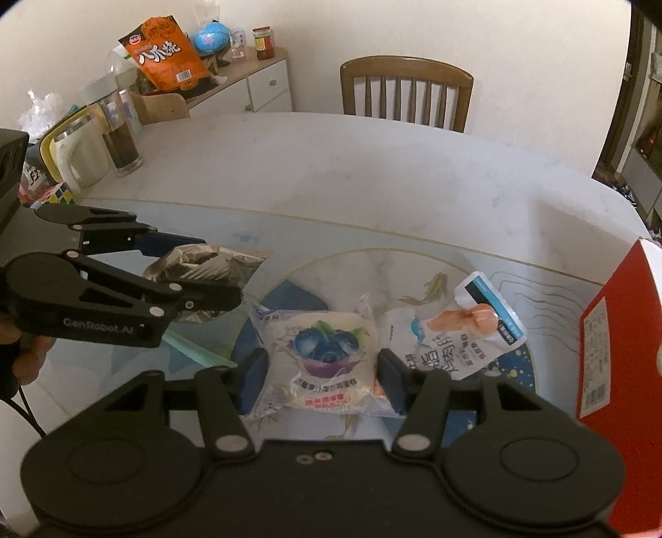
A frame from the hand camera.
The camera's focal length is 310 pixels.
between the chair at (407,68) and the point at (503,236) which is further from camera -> the chair at (407,68)
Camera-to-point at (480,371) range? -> roughly 21.2 cm
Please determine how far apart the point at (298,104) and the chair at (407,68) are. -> roughly 49.9 cm
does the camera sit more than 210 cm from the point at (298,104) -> no
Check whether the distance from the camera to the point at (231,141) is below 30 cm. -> no
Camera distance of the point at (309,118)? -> roughly 52.4 cm
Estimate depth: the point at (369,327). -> roughly 14.3 cm
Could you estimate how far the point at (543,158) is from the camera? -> roughly 41.9 cm
